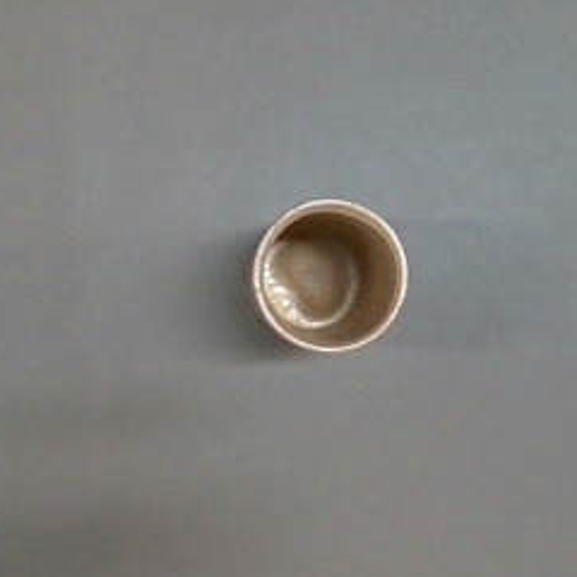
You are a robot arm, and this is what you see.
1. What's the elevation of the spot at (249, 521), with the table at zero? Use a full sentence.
Measured up from the table, the spot at (249, 521) is at 0.000 metres.
